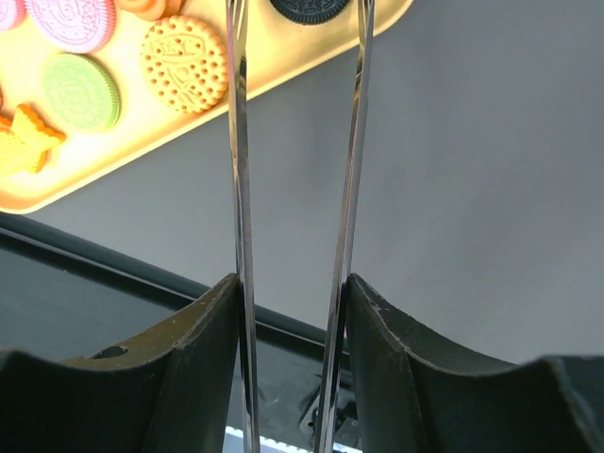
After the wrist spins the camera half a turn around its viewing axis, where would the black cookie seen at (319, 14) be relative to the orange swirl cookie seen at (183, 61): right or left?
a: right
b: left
b: left
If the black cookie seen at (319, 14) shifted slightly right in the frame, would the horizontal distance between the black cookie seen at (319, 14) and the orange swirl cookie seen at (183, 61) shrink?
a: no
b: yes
a: no
